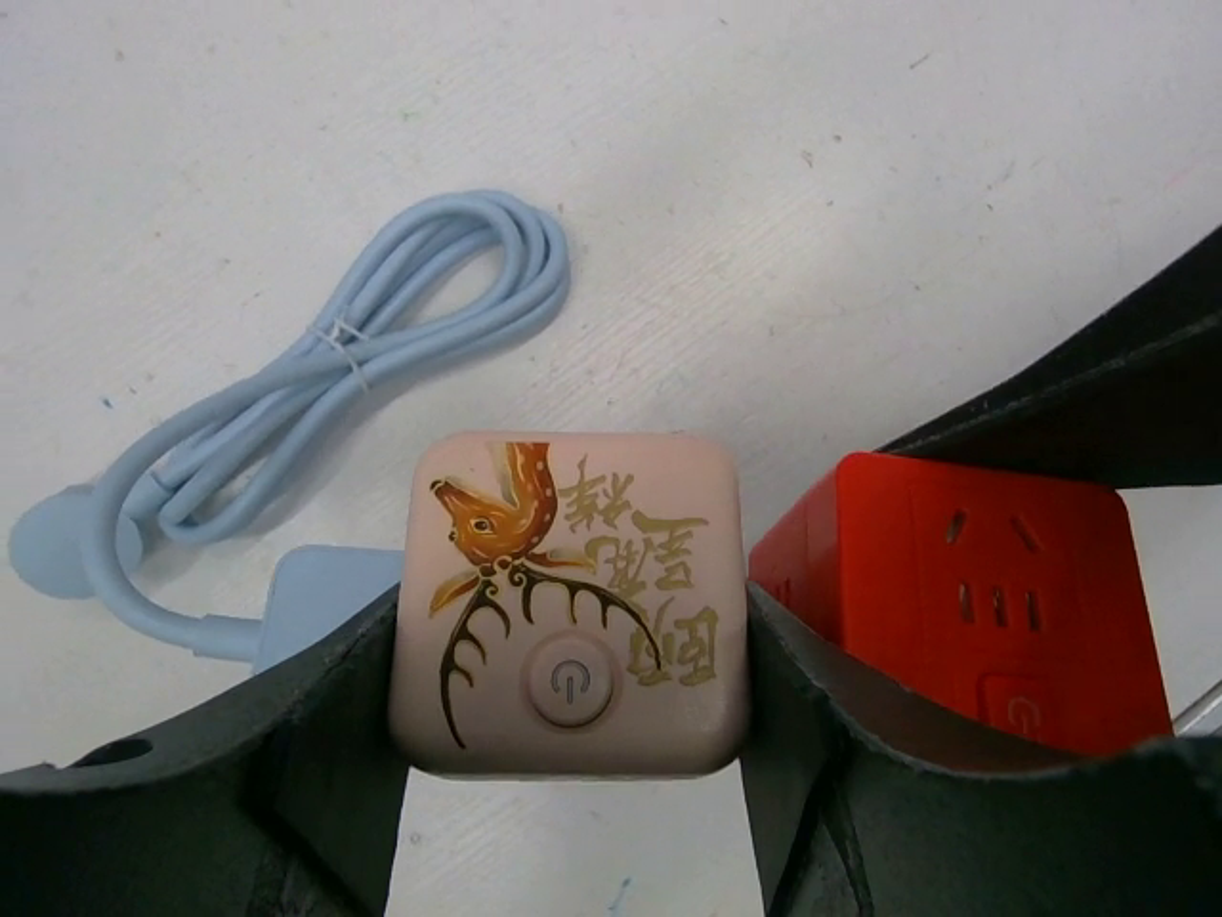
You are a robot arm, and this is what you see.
**Question:** Is the beige cube more than 20 mm wide, edge to edge? (yes/no)
**Answer:** yes

**Question:** Tell me the distance between the camera and the beige cube. Report lengths in mm.
**Answer:** 111 mm

